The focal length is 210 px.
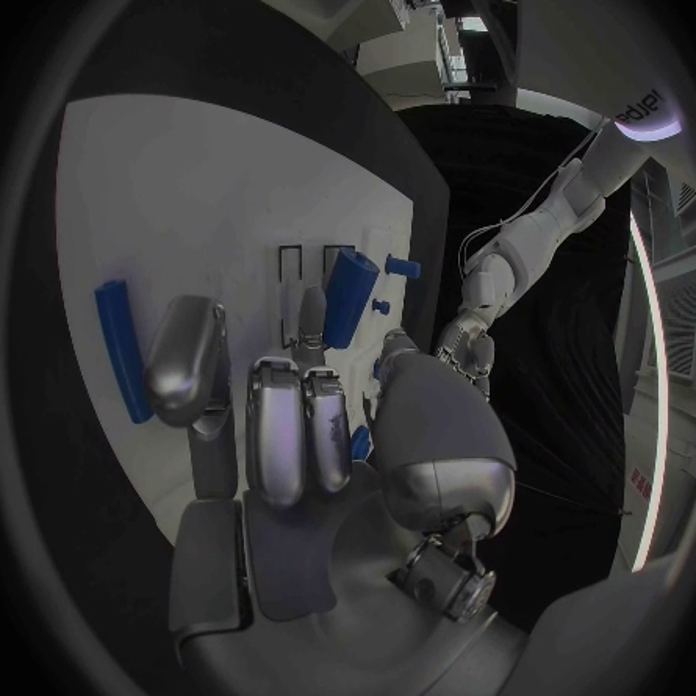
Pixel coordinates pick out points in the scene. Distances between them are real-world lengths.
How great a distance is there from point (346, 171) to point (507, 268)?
333 mm

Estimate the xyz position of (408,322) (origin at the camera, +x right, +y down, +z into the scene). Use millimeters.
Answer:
(121, -39, 406)

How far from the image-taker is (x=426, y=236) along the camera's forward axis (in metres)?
0.395

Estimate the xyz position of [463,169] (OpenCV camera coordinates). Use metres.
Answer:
(0.682, -0.838, 0.959)

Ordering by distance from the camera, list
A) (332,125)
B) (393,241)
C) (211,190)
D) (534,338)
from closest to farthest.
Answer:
(211,190)
(332,125)
(393,241)
(534,338)

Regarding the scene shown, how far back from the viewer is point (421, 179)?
317 mm

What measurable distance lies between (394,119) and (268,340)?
266mm

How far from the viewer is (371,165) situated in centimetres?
19.0

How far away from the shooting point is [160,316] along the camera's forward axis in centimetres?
7.7

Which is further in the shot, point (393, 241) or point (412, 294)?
point (412, 294)

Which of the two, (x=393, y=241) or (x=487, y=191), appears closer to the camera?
(x=393, y=241)

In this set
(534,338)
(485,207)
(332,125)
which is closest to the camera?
(332,125)

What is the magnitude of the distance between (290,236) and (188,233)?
0.067m

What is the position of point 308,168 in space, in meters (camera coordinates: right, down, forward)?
(-0.028, -0.104, 0.129)

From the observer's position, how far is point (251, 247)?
111 millimetres

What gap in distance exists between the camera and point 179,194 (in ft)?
0.231

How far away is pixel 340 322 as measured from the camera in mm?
158

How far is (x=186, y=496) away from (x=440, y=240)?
62.7 cm

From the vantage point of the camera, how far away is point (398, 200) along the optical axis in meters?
0.248

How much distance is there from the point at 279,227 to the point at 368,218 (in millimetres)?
111

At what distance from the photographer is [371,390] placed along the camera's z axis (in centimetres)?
30.5

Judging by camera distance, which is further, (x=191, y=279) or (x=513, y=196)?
(x=513, y=196)

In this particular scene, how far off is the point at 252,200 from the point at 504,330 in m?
0.983
